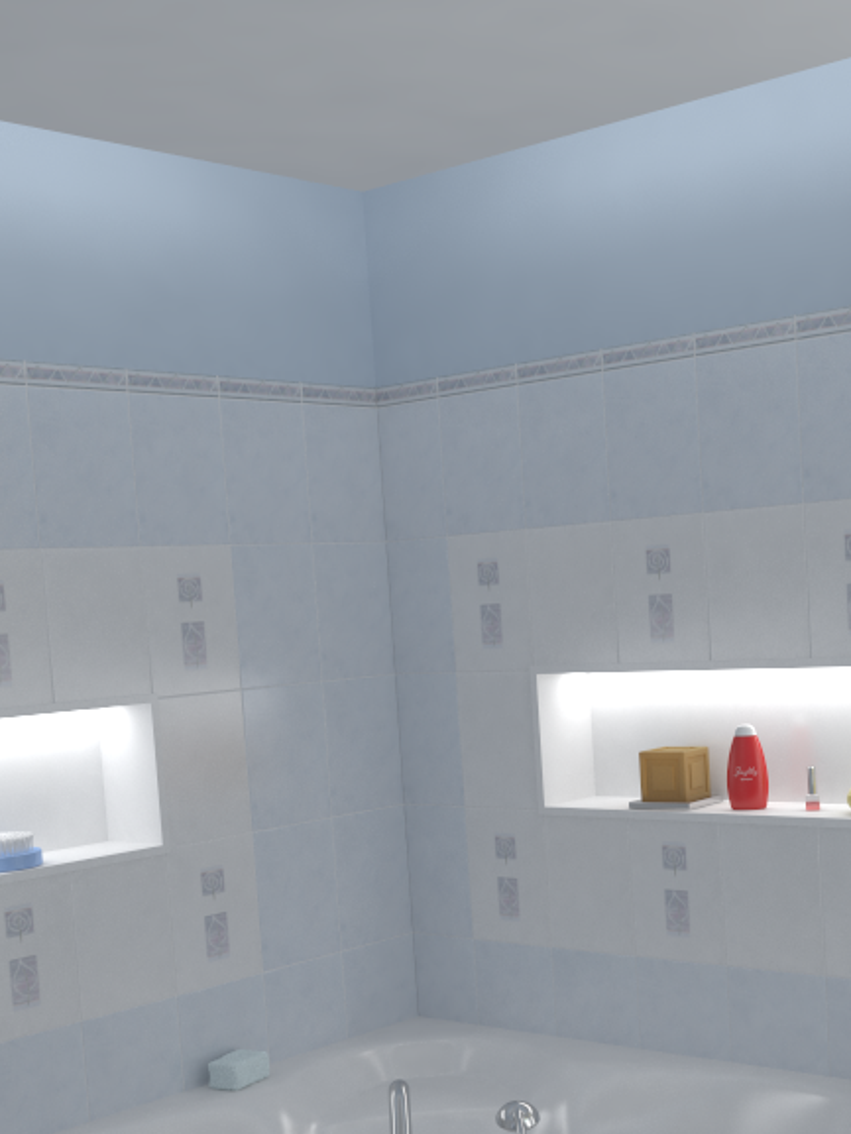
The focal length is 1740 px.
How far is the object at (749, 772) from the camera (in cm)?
387.0
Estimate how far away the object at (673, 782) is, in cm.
402.0
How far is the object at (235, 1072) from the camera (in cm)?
395.9
